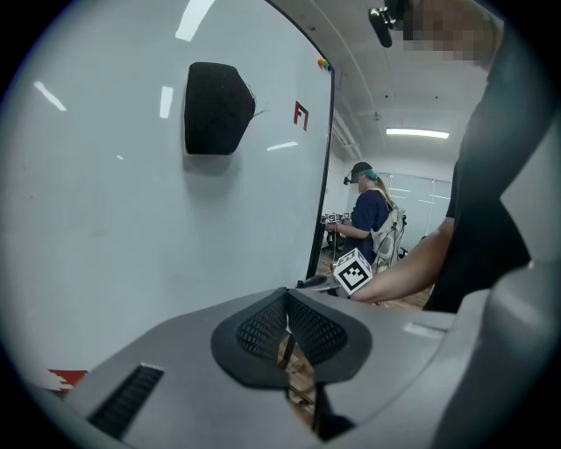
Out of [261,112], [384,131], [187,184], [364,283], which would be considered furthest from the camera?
[384,131]

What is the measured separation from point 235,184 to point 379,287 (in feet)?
1.24

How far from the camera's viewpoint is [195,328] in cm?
5.1

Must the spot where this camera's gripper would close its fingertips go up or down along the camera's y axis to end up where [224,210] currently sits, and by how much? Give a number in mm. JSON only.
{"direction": "up", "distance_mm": 73}

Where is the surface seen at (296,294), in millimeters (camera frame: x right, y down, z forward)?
(11, 54, 95)

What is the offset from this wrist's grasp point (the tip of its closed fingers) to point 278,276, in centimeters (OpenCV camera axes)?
(-1.7, 7.4, 19.5)

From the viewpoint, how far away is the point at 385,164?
8.899 ft

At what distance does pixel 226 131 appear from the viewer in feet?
0.40

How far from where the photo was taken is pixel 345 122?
2.37 meters

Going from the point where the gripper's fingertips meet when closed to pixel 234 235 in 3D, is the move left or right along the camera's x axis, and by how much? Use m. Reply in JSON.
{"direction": "left", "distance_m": 0.082}

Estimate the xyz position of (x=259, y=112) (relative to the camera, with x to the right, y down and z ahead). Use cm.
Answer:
(-3.6, -18.3, 17.8)

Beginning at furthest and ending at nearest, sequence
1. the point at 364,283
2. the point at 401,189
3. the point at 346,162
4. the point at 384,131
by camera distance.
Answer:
the point at 346,162 → the point at 401,189 → the point at 384,131 → the point at 364,283

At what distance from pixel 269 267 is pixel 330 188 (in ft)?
10.63

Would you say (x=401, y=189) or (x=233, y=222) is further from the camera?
(x=401, y=189)

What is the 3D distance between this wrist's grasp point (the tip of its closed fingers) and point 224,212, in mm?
134

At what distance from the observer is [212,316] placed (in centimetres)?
6.4

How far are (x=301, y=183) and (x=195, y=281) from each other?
280 millimetres

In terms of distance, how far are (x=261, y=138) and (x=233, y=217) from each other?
0.14 metres

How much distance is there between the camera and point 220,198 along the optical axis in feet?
0.56

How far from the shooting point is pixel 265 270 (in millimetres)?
267

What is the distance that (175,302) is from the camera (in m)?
0.14

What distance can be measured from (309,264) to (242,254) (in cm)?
25.9

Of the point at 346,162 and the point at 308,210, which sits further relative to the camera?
the point at 346,162

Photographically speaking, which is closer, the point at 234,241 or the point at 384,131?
the point at 234,241

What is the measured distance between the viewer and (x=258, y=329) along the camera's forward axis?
6.9 cm

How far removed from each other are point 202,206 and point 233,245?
0.08 metres

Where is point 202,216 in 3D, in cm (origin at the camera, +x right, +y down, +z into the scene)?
(-10.4, -1.0, 15.8)
